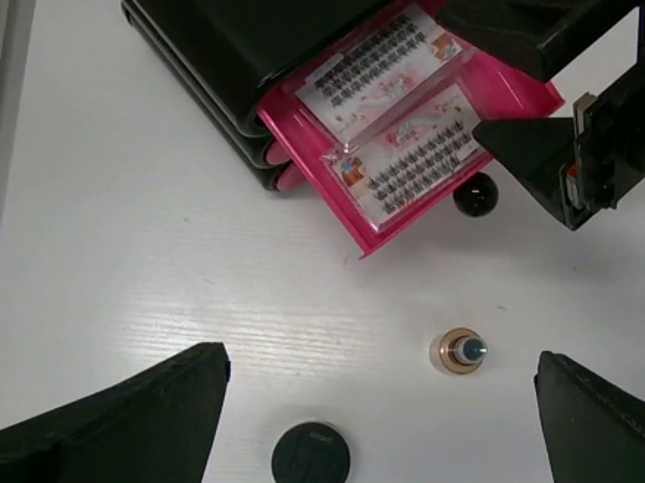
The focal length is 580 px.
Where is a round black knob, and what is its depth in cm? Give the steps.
Pixel: (478, 195)
Edge pixels: (460, 210), (495, 183)
Size in pixels = sqrt((495 - 460)**2 + (210 - 183)**2) = 44 px
Physical size ~ 2.9 cm
Depth = focal length * physical size / size in pixels = 580 * 2.9 / 44 = 38.2 cm
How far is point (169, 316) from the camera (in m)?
0.482
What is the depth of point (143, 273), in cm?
48.4
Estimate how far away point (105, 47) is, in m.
0.505
